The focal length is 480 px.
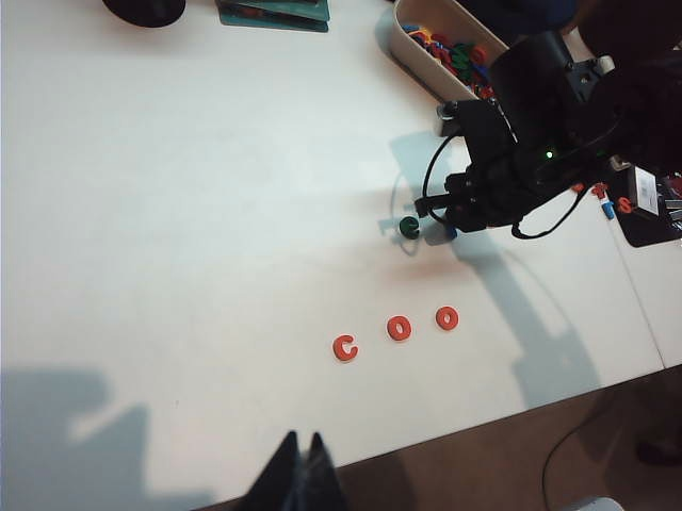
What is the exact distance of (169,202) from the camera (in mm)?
451

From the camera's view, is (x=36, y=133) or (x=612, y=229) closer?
(x=36, y=133)

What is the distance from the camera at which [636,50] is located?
744mm

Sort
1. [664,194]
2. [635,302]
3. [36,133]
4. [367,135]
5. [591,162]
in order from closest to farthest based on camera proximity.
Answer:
[591,162]
[36,133]
[367,135]
[635,302]
[664,194]

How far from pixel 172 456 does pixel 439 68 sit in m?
0.496

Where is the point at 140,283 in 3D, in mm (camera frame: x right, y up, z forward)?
(-180, -23, 417)

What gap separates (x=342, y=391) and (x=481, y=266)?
0.729 feet

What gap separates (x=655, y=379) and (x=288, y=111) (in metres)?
1.554

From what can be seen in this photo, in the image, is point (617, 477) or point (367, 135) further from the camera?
point (617, 477)

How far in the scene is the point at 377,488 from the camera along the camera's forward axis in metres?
1.126

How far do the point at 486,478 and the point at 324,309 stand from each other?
98.7cm

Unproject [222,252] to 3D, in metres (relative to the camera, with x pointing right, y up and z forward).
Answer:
(-0.120, 0.004, 0.452)

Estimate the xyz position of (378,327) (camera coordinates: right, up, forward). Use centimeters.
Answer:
(2.9, -7.1, 48.3)

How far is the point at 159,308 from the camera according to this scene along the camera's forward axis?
1.364ft

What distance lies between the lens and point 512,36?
26.36 inches

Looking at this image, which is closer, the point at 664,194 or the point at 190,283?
the point at 190,283

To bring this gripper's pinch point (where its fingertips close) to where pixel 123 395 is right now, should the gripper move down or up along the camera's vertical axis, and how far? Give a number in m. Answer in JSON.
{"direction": "down", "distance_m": 0.072}

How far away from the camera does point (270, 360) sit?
434mm

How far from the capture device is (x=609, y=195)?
0.675 m

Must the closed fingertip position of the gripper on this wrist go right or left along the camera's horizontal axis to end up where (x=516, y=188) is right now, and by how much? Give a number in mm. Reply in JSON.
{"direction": "right", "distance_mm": 149}

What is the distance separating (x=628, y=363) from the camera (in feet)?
1.918

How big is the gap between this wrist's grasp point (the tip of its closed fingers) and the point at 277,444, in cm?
34.4

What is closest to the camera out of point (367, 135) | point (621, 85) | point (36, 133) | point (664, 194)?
point (621, 85)

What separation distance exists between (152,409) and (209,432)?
0.049 metres

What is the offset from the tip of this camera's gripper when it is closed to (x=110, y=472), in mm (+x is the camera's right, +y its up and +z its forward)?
(-170, -123, 269)

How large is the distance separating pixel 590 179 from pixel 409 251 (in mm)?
217

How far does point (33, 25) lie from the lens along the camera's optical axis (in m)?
0.462
